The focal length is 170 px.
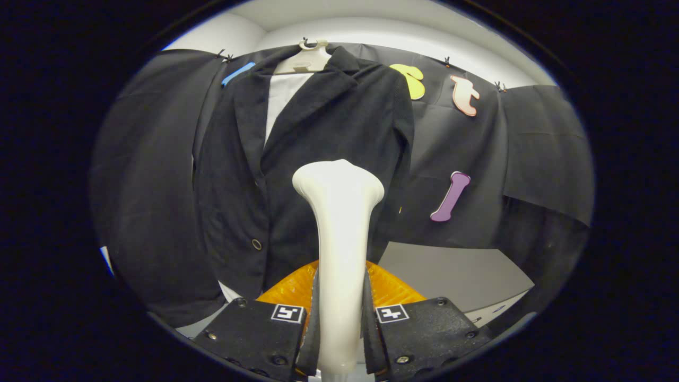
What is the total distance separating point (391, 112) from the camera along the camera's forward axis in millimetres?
236

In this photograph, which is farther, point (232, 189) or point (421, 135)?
point (421, 135)

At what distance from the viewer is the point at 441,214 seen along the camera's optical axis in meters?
0.76

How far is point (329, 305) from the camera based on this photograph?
87 mm

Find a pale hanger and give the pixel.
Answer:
[305, 58]

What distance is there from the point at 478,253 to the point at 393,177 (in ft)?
1.72

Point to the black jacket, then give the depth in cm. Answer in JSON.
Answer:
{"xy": [311, 135], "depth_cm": 24.1}

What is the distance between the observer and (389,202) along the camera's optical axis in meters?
0.28

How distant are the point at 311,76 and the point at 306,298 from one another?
34.3 cm

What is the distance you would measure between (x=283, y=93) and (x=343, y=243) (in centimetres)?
29.4

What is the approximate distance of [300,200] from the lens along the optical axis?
0.25 m

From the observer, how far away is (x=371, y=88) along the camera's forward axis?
23.3 centimetres

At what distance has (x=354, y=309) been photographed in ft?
0.28

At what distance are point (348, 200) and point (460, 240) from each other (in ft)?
3.19

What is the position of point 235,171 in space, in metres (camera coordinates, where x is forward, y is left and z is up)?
(0.250, 0.189, 0.045)

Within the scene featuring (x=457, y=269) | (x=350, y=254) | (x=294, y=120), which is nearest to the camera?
(x=350, y=254)

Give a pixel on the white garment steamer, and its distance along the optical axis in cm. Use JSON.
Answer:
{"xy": [340, 239], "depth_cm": 11.8}

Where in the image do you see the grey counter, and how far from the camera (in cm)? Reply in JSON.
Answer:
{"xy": [456, 270], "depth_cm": 35.4}

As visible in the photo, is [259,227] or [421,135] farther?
[421,135]

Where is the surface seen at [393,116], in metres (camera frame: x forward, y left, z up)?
(0.236, -0.077, 0.138)

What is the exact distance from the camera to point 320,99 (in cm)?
22.6
